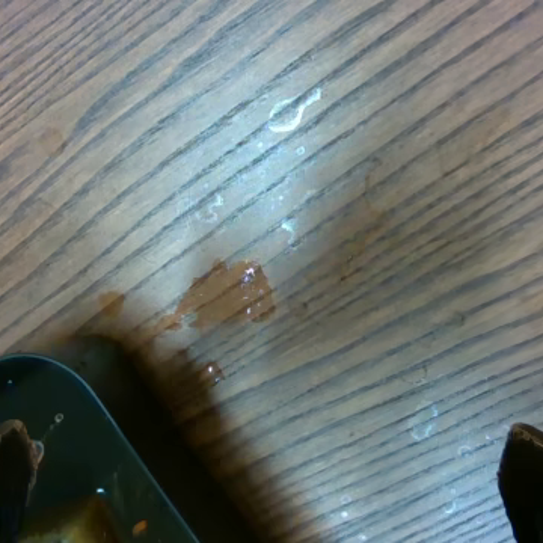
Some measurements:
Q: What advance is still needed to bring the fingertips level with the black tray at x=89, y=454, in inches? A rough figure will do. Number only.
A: 3
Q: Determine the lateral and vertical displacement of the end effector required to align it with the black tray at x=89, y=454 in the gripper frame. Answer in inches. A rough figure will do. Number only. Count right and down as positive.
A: -3, 3
